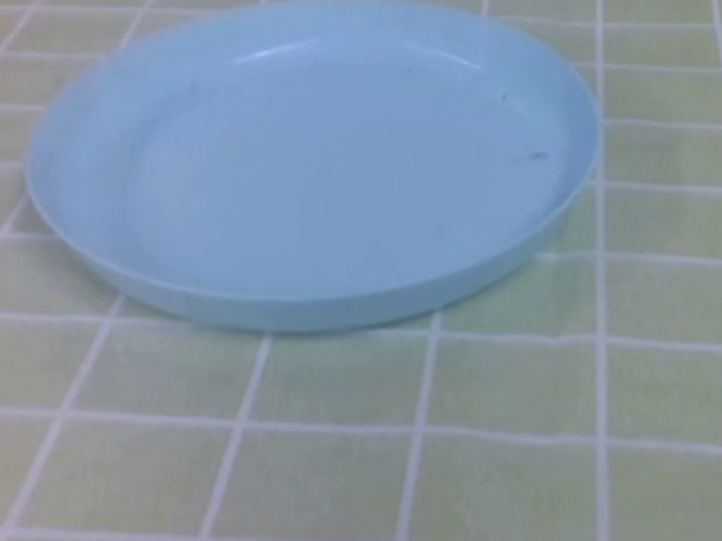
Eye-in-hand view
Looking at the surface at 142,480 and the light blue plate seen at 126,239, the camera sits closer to the surface at 142,480.
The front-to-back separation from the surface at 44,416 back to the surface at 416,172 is 0.084 meters.
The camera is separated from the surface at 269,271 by 0.385 meters.
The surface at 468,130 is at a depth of 0.445 meters.
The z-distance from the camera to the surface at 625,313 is 0.362 meters.
